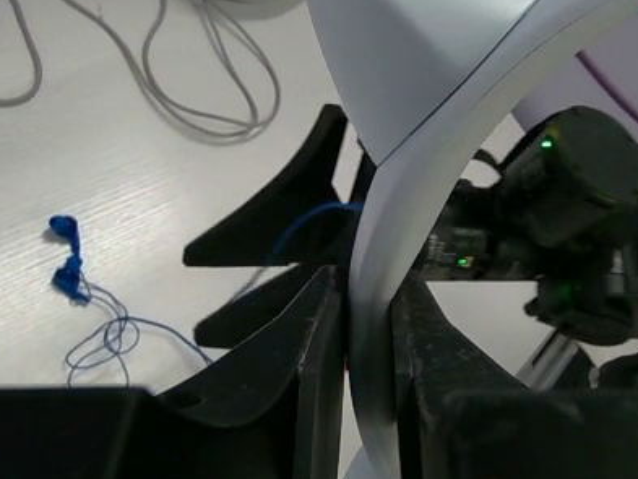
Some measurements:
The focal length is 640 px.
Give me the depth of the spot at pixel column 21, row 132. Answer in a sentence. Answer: The range from the camera to the spot at pixel column 21, row 132 is 50.5 centimeters.
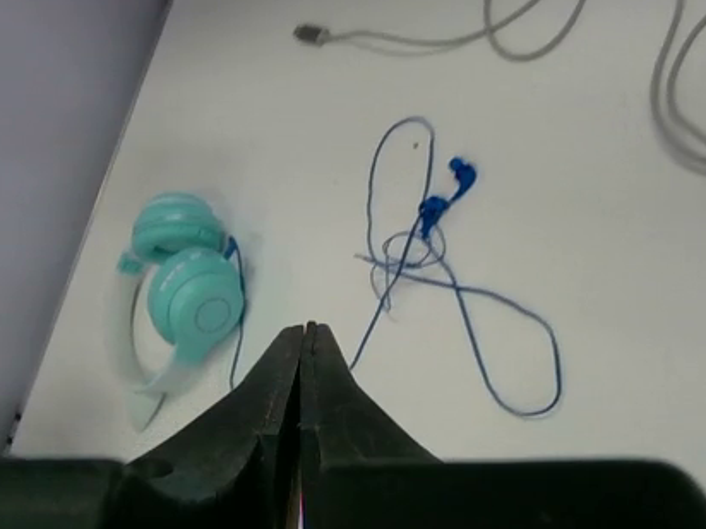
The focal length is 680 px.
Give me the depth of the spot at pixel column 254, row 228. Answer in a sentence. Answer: The range from the camera to the spot at pixel column 254, row 228 is 64.3 centimeters.
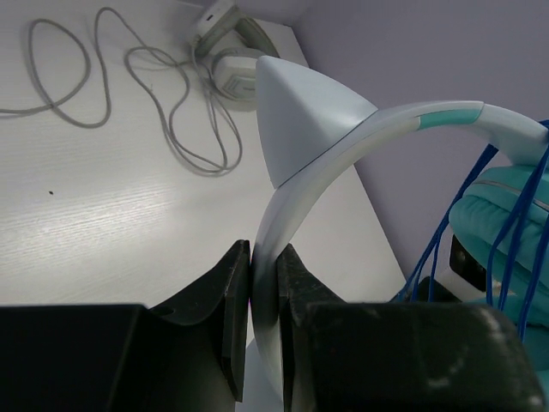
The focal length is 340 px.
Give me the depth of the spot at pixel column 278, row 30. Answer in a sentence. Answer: The range from the camera to the spot at pixel column 278, row 30 is 79.9 centimeters.
